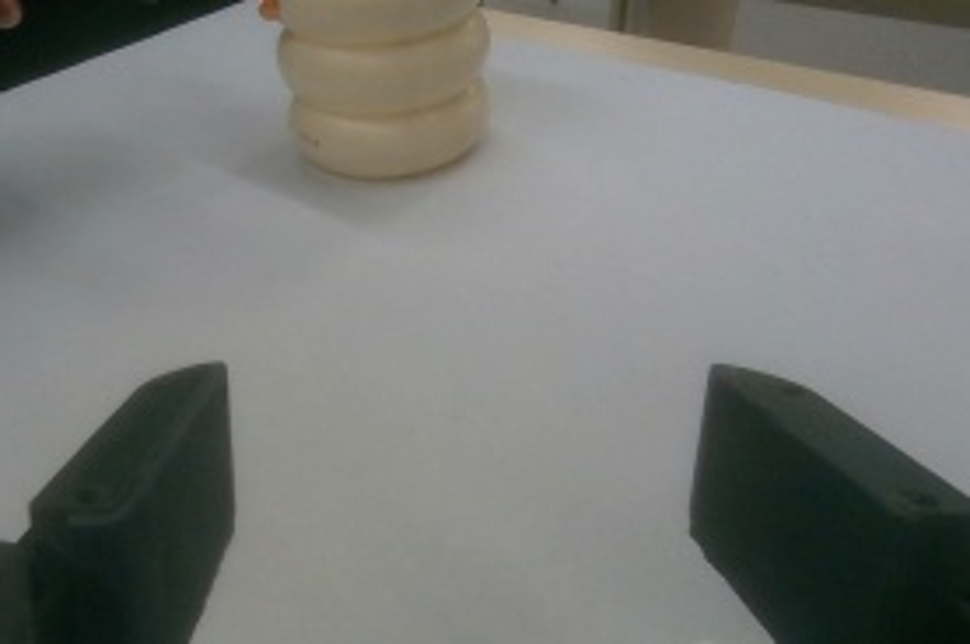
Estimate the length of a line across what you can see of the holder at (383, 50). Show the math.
True size ≈ 9.7 cm
Edges: (278, 59), (481, 59)
Size in the image = 481 - 278 = 203 px
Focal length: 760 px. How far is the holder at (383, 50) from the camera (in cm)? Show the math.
Depth = focal length · true size / size in the image = 760 · 9.7 / 203 = 36.3 cm
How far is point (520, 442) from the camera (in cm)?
24.1
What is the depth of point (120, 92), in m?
0.49
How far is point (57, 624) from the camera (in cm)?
6.7
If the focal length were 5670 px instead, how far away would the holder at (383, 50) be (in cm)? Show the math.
Depth = focal length · true size / size in the image = 5670 · 9.7 / 203 = 270.9 cm
